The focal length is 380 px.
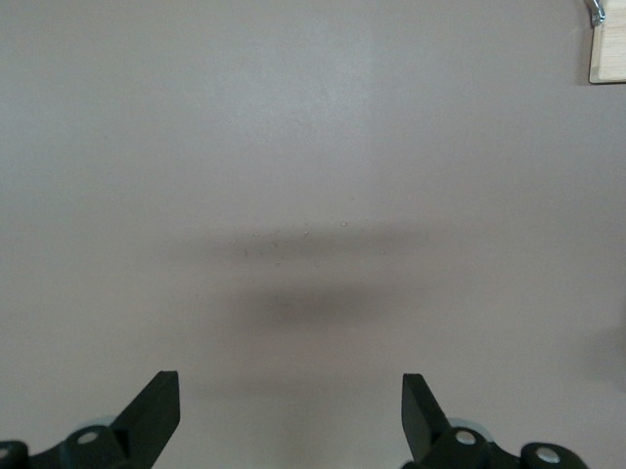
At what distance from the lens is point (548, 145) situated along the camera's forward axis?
0.446 metres

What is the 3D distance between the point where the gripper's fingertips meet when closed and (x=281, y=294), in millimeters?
328

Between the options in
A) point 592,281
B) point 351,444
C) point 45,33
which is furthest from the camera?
point 351,444

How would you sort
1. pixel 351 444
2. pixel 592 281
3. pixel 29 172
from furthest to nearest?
pixel 351 444 > pixel 592 281 > pixel 29 172

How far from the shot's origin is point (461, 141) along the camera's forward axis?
446mm

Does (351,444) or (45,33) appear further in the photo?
(351,444)

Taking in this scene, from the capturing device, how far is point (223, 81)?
1.410 feet

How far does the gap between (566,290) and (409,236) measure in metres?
0.222

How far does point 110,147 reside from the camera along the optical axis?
0.447 meters

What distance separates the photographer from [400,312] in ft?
1.628

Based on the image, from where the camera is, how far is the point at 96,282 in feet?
1.598

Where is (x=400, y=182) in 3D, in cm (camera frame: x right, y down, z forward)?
(10.2, -6.8, 45.7)

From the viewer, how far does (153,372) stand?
51.7 centimetres

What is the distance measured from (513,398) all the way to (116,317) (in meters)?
0.553

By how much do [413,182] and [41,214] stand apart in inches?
18.09

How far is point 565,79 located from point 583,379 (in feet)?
1.302

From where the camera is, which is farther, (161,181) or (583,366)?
(583,366)

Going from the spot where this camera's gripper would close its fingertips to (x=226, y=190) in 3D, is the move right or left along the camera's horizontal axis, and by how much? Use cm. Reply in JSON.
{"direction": "left", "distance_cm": 9.8}

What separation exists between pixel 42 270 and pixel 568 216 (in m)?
0.669

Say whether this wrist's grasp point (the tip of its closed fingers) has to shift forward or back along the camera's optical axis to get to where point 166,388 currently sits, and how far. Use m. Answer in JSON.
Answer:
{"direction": "back", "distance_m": 0.027}

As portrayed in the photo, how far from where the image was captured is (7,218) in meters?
0.467

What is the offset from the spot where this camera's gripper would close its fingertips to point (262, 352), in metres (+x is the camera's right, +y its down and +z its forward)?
(-0.062, 0.091, 0.346)

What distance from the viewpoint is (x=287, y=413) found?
53.2cm

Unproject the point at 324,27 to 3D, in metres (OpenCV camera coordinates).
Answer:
(0.009, -0.234, 0.417)

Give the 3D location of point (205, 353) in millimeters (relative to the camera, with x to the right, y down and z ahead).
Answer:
(-149, 155, 510)

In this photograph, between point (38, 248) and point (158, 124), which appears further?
point (38, 248)
